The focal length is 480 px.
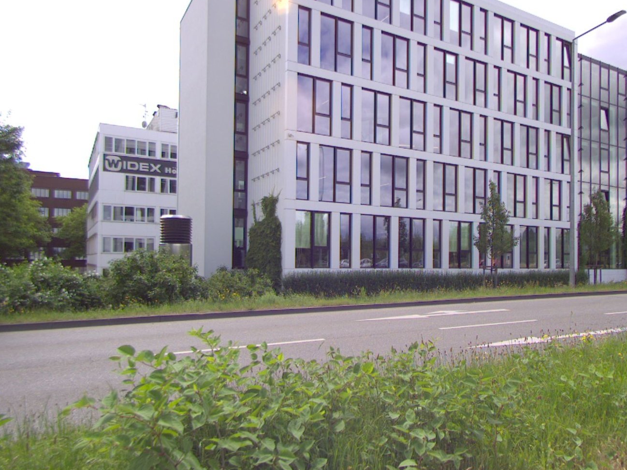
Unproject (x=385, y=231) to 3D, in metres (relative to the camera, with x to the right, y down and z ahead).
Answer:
(4.29, -0.19, 28.06)

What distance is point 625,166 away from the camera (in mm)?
44096

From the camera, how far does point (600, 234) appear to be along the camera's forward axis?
29.7 m

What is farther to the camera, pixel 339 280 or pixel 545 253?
pixel 545 253

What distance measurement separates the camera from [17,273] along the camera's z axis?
49.5 feet

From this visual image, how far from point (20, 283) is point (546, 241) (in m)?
33.2

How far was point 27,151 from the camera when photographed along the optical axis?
11197 mm

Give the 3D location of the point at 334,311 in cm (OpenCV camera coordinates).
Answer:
(53, 182, 1172)

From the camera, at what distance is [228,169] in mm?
29845

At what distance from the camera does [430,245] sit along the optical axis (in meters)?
29.5

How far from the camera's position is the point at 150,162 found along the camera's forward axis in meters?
56.4

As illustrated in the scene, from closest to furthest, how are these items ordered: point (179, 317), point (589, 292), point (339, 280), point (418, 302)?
point (179, 317)
point (418, 302)
point (589, 292)
point (339, 280)

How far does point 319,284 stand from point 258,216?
629cm

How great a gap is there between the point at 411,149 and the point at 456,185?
418 centimetres

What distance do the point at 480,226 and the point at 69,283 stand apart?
65.9 feet

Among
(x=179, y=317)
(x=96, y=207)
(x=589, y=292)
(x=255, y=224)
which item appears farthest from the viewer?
(x=96, y=207)

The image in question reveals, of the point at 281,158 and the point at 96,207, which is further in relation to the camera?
the point at 96,207

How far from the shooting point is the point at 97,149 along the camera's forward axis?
54.0m

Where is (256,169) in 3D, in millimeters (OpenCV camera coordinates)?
(-3378, -3734, 28792)

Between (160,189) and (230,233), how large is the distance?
4124 centimetres

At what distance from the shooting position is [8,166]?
33.1 ft

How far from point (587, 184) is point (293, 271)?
20606mm

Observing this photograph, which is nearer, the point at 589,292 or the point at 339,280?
the point at 589,292
